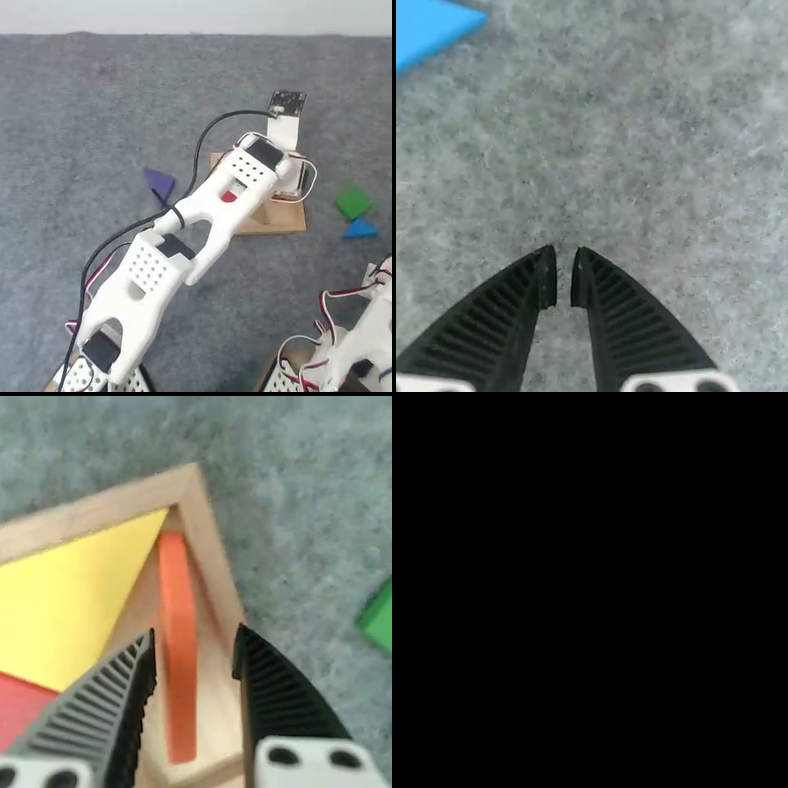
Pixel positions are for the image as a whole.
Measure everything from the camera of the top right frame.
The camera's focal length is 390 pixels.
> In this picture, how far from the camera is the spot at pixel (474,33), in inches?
4 inches
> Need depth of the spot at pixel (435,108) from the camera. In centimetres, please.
11 centimetres
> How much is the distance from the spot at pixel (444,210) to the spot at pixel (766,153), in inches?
4 inches
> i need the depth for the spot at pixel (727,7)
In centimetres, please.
12 centimetres
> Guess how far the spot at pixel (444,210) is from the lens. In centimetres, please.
12 centimetres
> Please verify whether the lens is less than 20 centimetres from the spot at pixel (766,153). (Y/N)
Y
